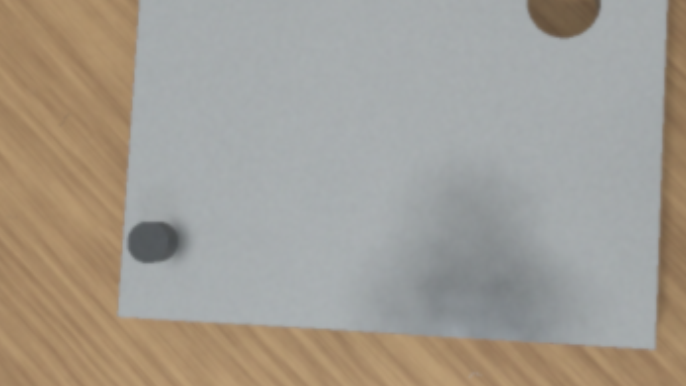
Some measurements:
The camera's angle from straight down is 7°.
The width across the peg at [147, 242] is 1.5 cm.
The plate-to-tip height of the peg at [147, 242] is 1.5 cm.
